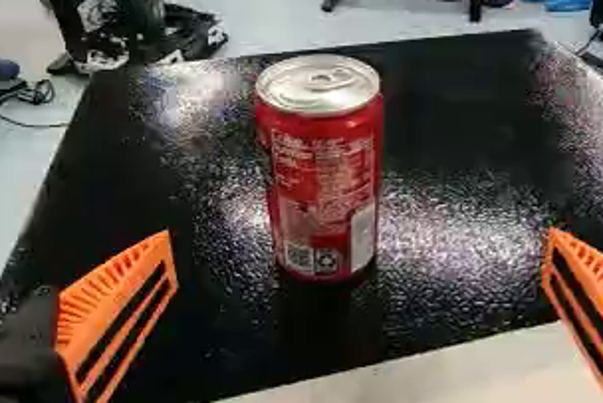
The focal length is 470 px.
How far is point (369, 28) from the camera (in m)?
2.639
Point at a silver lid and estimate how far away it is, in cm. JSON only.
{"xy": [316, 86], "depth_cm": 21.5}
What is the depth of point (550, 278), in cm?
17.5
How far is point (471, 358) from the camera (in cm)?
21.2
